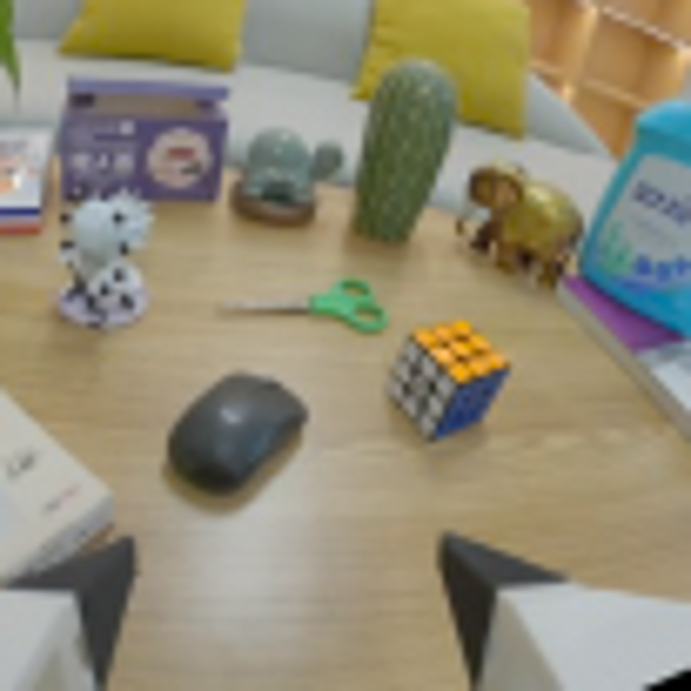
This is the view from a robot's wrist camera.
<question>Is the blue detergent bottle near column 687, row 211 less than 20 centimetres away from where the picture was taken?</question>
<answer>nope</answer>
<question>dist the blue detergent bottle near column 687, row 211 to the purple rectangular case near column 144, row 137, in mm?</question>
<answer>roughly 520 millimetres</answer>
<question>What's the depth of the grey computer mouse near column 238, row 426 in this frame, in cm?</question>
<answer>roughly 31.4 centimetres</answer>
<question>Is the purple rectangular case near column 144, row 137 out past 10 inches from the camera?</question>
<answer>yep</answer>
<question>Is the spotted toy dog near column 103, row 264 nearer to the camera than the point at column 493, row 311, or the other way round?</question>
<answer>the spotted toy dog near column 103, row 264</answer>
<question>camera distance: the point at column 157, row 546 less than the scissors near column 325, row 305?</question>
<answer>yep</answer>
